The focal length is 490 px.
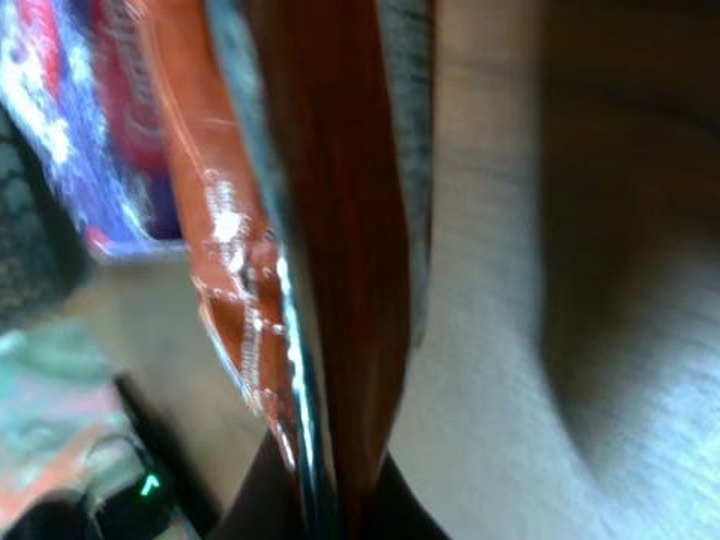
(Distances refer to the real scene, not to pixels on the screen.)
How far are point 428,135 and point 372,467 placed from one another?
7.7 cm

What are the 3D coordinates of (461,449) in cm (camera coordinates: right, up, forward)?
(3.0, -5.3, 14.9)

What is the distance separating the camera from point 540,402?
0.12m

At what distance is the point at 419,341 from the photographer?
146mm

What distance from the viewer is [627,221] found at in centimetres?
9.2

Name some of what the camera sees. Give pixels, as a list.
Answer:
- packet (318, 225)

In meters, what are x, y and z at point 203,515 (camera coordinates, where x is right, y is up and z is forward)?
(-0.153, -0.239, 0.459)

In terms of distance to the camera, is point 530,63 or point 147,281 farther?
point 147,281

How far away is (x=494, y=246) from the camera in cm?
11.5

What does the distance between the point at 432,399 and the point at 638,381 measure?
0.203 feet

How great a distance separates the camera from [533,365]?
11.8 cm

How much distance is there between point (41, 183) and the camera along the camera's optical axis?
1.522ft

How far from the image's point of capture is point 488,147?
108 millimetres

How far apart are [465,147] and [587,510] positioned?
0.09m

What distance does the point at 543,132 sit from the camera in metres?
0.10

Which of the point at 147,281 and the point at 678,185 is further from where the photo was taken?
the point at 147,281

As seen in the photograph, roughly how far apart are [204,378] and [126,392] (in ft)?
1.35
